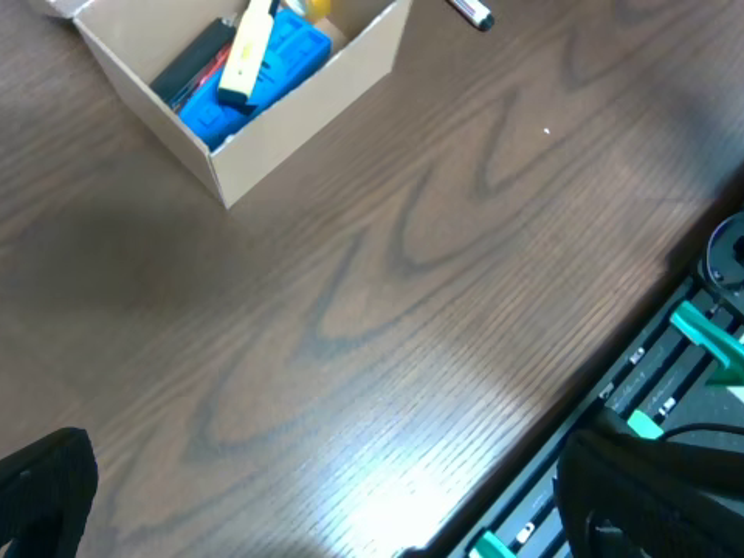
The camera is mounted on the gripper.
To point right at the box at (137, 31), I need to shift 5.5 in to the left and 2.9 in up.
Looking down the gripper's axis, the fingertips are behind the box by 13.7 in.
